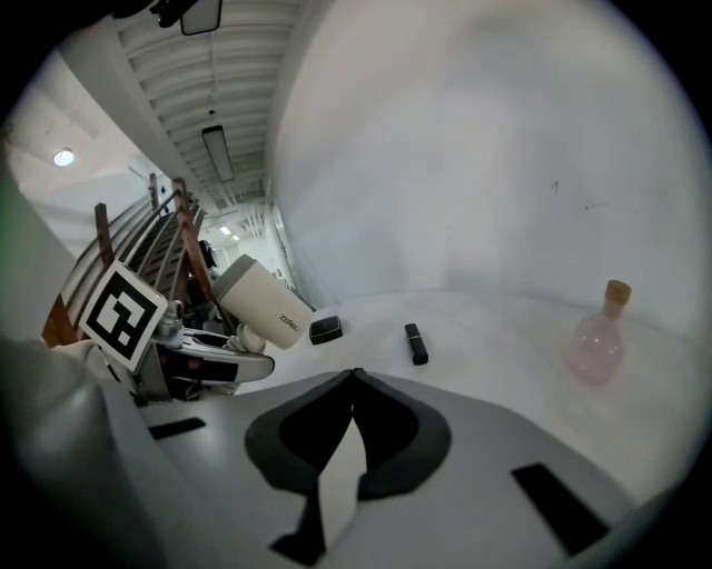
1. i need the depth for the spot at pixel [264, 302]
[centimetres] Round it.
17 cm
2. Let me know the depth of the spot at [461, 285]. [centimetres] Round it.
40 cm
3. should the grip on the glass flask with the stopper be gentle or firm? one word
Gentle
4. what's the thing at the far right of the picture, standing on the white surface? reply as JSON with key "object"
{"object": "pink bottle with a cork-like stopper"}
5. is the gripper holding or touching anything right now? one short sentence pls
No, the gripper's jaws aren't holding anything.
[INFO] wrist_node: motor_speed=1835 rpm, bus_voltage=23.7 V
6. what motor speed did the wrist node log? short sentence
The logged motor speed was 1835 rpm.
